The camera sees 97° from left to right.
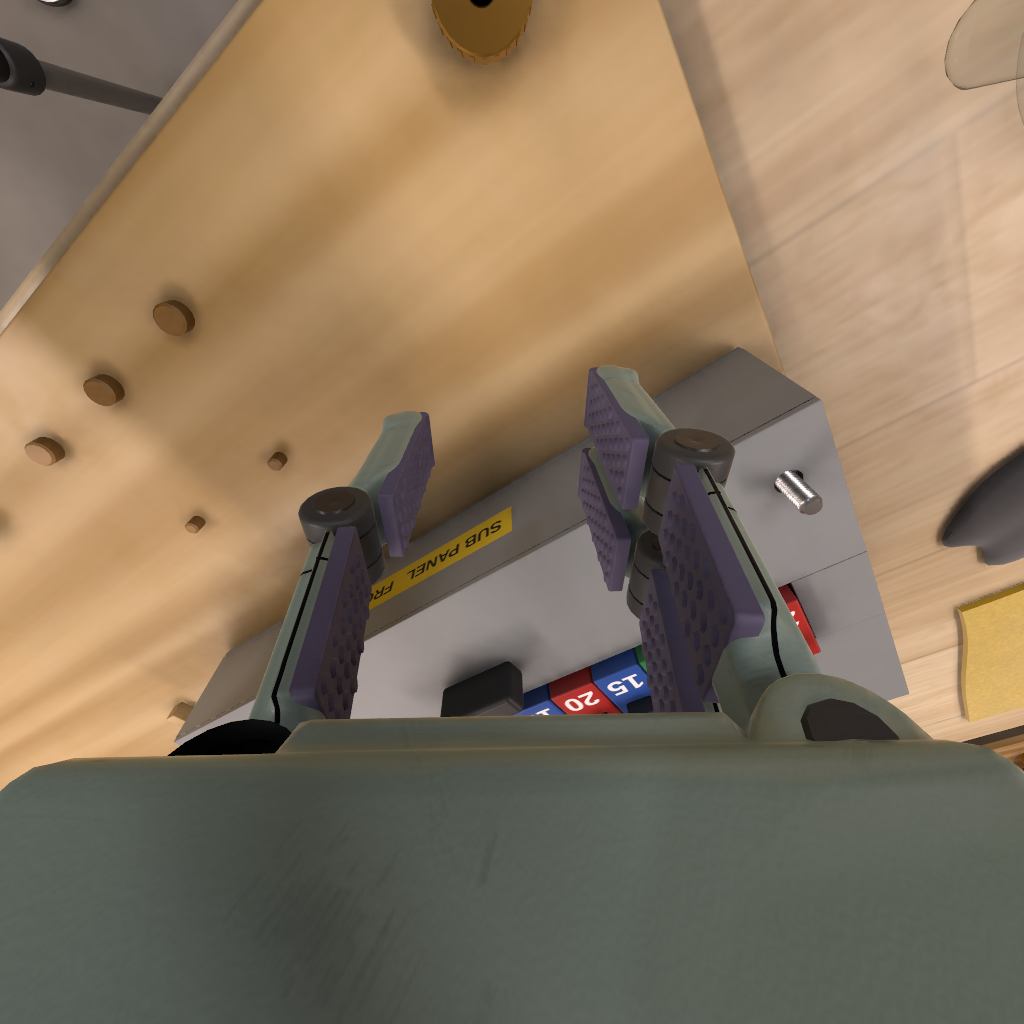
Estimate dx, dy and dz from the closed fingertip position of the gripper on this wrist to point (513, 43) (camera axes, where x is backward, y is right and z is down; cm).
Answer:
(-1.0, 0.2, -13.1)

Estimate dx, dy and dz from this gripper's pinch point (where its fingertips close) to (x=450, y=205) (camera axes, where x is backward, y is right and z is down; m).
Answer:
(-0.044, -0.022, -0.104)

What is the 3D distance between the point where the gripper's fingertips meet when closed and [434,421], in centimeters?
10.7

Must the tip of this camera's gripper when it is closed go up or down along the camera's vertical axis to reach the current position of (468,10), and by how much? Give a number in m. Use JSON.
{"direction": "up", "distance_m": 0.134}

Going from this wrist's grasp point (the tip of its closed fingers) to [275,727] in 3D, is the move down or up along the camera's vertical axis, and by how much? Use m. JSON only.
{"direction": "down", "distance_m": 0.039}

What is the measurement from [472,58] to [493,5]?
0.01 metres

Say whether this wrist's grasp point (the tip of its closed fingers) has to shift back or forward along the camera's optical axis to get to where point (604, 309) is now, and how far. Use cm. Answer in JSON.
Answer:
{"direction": "forward", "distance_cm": 6.7}

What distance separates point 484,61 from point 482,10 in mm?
11

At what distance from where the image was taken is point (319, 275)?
0.19 m

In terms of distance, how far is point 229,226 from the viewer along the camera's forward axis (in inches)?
6.94

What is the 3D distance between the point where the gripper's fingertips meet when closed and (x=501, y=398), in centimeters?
9.8

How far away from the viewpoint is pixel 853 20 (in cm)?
15.8

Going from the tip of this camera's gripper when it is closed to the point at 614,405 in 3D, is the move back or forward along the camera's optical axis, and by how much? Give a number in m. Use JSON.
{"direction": "back", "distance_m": 0.022}

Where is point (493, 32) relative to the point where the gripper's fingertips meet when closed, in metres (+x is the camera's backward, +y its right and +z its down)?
(-0.007, -0.004, -0.131)

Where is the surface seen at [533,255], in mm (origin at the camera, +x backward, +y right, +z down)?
(-184, 9, -104)

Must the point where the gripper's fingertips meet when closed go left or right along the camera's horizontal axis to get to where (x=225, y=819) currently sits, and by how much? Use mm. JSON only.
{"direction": "left", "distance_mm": 20}

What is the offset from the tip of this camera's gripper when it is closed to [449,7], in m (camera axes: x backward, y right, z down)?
(-0.004, -0.017, -0.135)

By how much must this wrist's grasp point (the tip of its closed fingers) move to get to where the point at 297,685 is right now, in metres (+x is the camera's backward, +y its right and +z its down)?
(0.069, -0.028, 0.037)

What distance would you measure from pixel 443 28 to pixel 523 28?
0.03 metres

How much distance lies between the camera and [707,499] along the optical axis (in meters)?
0.07
